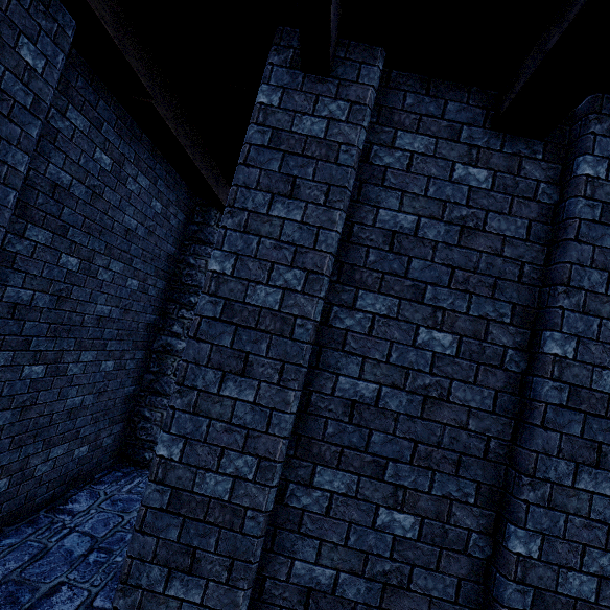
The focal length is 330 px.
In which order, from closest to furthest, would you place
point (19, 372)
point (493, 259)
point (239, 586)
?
1. point (239, 586)
2. point (493, 259)
3. point (19, 372)

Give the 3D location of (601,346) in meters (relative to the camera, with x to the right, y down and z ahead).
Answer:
(2.30, 0.32, 2.51)

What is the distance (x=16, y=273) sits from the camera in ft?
12.9

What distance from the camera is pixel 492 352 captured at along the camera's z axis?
274cm

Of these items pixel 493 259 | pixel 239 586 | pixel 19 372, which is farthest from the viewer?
pixel 19 372

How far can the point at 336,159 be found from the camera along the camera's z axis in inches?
111

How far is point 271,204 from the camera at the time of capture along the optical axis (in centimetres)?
281

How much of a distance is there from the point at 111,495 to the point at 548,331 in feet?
22.9

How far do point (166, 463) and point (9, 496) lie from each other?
3.74 meters

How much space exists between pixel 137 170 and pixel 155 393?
14.5ft

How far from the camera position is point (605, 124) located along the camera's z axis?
108 inches

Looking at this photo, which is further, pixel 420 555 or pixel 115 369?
pixel 115 369

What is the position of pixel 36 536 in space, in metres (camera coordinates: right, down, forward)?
(-3.60, 3.11, 4.50)

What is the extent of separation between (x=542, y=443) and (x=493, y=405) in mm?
406

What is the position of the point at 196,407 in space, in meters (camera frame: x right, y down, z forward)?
(-0.84, 0.81, 2.61)

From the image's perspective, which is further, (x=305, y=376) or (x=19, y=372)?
(x=19, y=372)

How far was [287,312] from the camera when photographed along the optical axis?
8.78 feet

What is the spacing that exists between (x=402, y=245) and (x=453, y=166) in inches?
33.9

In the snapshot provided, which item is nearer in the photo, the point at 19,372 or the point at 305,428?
the point at 305,428

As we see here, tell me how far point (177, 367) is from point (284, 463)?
525cm

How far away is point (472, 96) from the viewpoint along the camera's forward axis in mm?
3054

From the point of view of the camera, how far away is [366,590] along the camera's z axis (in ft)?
8.35

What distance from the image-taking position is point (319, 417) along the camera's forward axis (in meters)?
2.74
